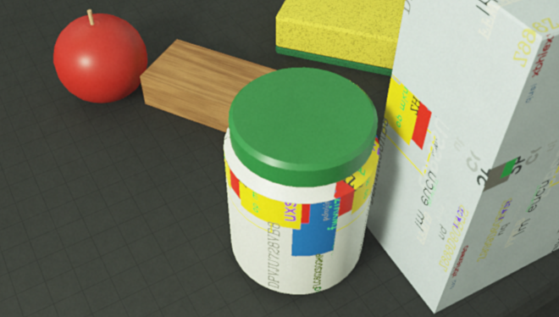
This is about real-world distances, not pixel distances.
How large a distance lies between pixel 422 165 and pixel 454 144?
0.030 m

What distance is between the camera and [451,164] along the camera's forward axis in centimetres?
26.0

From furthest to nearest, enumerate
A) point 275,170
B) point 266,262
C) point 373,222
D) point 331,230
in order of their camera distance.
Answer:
1. point 373,222
2. point 266,262
3. point 331,230
4. point 275,170

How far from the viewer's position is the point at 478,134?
23.7cm

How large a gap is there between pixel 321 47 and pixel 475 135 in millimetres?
231

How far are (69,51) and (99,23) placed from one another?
1.07 inches

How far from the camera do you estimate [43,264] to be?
0.339 metres

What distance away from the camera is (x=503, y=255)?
1.025ft

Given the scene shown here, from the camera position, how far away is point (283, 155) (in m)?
0.258

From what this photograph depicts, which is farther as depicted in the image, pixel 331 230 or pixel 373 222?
pixel 373 222

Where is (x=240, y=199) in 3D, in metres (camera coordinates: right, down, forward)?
(-0.019, 0.019, 0.286)

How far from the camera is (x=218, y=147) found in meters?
0.402

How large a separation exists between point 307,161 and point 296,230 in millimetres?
40

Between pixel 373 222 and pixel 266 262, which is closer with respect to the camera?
pixel 266 262

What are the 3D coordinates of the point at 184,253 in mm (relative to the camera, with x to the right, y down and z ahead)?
(-54, 54, 346)

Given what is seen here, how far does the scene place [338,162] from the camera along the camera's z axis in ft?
0.842

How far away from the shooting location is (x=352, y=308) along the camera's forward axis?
0.323 meters
